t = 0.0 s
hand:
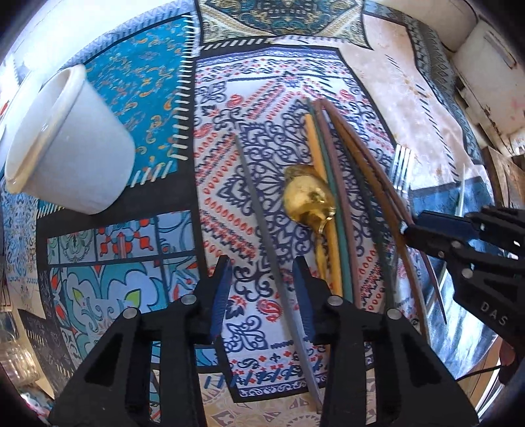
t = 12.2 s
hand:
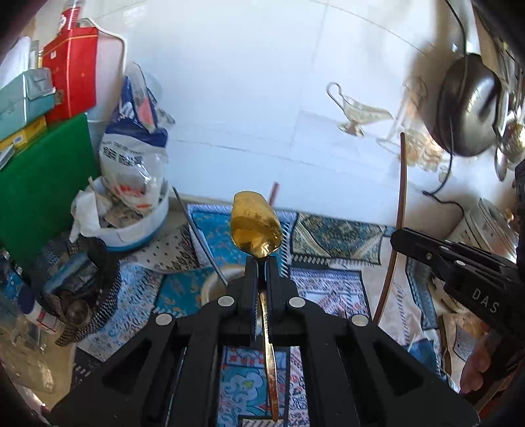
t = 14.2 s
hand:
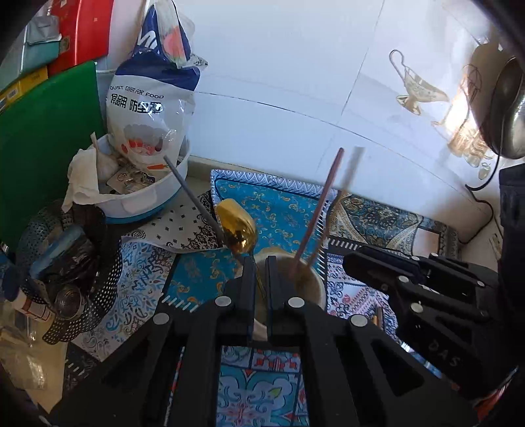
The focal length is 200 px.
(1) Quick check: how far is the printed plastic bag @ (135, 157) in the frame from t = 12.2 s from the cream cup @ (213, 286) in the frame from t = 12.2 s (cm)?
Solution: 21.2 cm.
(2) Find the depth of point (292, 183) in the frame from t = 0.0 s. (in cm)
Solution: 13.4 cm.
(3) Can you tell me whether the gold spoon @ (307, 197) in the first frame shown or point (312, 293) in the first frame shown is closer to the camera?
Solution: Point (312, 293) in the first frame shown.
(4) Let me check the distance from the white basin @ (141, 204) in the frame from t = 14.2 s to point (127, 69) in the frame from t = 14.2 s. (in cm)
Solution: 16.4 cm.
